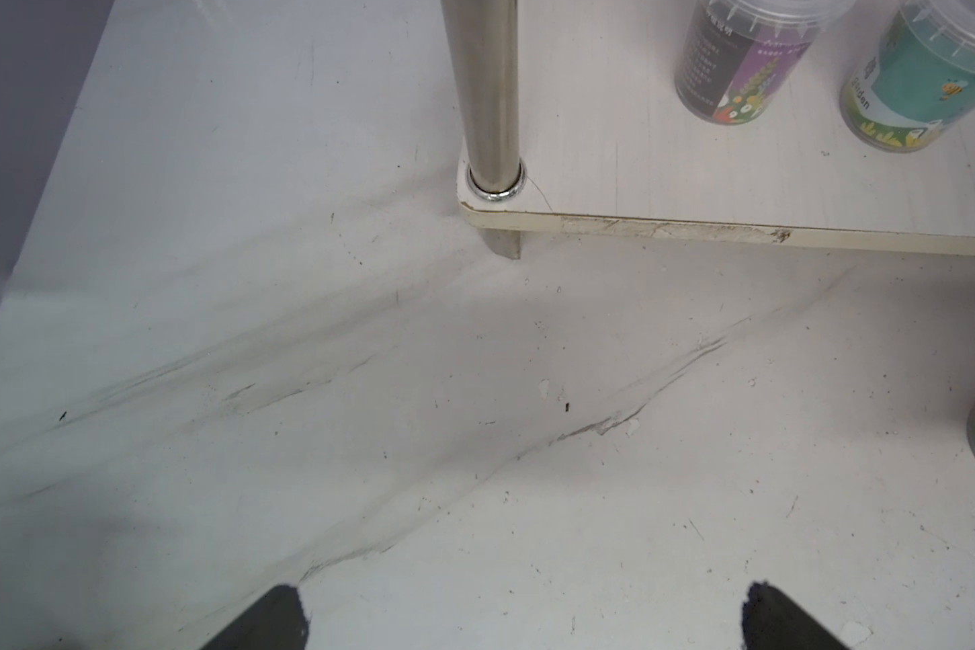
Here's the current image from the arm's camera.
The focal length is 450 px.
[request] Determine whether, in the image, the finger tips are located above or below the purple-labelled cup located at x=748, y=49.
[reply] below
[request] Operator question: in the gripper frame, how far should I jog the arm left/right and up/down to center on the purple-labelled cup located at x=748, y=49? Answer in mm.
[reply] right: 99 mm; up: 111 mm
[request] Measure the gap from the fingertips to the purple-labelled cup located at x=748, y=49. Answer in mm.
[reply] 232 mm
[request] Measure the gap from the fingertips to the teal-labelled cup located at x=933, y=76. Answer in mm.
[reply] 268 mm
